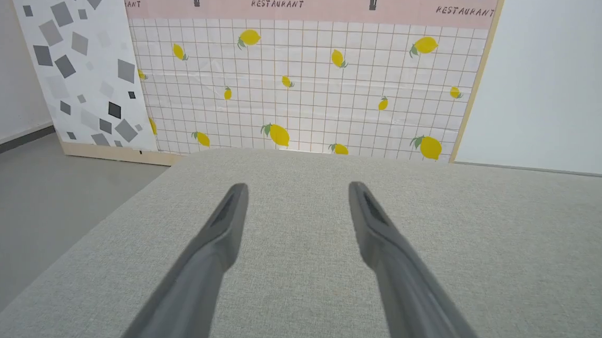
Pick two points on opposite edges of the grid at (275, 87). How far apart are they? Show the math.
Actual size ≈ 125.7 cm
Edges: (141, 84), (470, 93)
Apparent size = √((470 − 141)² + (93 − 84)²) = 329 px
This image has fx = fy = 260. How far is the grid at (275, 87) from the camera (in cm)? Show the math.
Distance = focal length × actual size / apparent size = 260 × 125.7 / 329 = 99.3 cm
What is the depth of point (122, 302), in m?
0.243
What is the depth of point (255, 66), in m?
0.957
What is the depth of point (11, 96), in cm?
135.1
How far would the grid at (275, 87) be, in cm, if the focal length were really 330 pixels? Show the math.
Distance = focal length × actual size / apparent size = 330 × 125.7 / 329 = 126.1 cm
